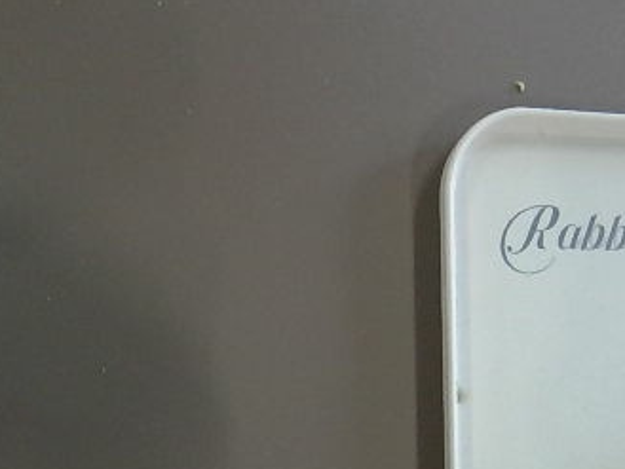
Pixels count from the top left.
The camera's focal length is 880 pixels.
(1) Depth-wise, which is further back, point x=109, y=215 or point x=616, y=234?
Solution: I'd go with point x=616, y=234.
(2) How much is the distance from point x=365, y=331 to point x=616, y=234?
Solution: Somewhere around 11.7 centimetres.
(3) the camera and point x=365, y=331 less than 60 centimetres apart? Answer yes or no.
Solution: Yes
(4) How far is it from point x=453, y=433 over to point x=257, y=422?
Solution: I get 7.5 centimetres.
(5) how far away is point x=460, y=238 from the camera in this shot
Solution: Depth: 34.2 centimetres.
